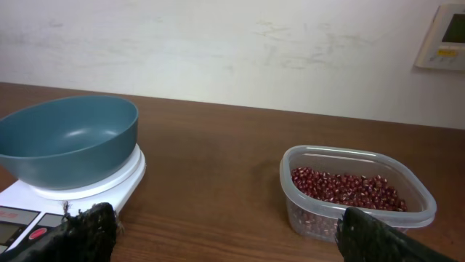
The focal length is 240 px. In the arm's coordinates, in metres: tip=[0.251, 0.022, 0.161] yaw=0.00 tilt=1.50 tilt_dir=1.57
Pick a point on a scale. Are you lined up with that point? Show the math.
Scale: at (31, 204)
Spot straight below the gripper: below the image
Gap right in the image ~ -0.234 m
Gap up in the image ~ 0.136 m
Image right, in the arm's axes = (cos(yaw), sin(yaw)) = (cos(0.00), sin(0.00)) = (1.000, 0.000)
Image up, in the arm's axes = (-sin(yaw), cos(yaw)) = (0.000, 1.000)
Move = gap right * image right + gap up * image up = -0.234 * (1.000, 0.000) + 0.136 * (0.000, 1.000) = (-0.234, 0.136) m
New position = tip + move = (0.251, 0.022) + (-0.234, 0.136) = (0.017, 0.158) m
Length of the move = sqrt((-0.234)**2 + 0.136**2) = 0.271 m
Lined up (within 0.02 m)? 0.271 >= 0.02, so no
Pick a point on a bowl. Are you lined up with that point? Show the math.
Bowl: at (68, 137)
Spot straight below the gripper: below the image
Gap right in the image ~ -0.248 m
Gap up in the image ~ 0.246 m
Image right, in the arm's axes = (cos(yaw), sin(yaw)) = (cos(0.00), sin(0.00)) = (1.000, 0.000)
Image up, in the arm's axes = (-sin(yaw), cos(yaw)) = (0.000, 1.000)
Move = gap right * image right + gap up * image up = -0.248 * (1.000, 0.000) + 0.246 * (0.000, 1.000) = (-0.248, 0.246) m
New position = tip + move = (0.251, 0.022) + (-0.248, 0.246) = (0.003, 0.268) m
Length of the move = sqrt((-0.248)**2 + 0.246**2) = 0.349 m
Lined up (within 0.02 m)? 0.349 >= 0.02, so no
